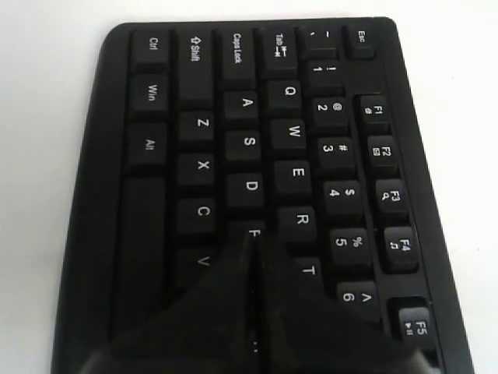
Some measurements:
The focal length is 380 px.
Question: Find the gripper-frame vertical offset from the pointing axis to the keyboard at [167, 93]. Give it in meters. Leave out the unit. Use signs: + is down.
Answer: -0.047

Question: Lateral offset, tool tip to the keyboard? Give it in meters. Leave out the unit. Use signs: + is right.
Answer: -0.035

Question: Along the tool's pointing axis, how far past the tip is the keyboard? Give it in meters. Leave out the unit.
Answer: 0.064

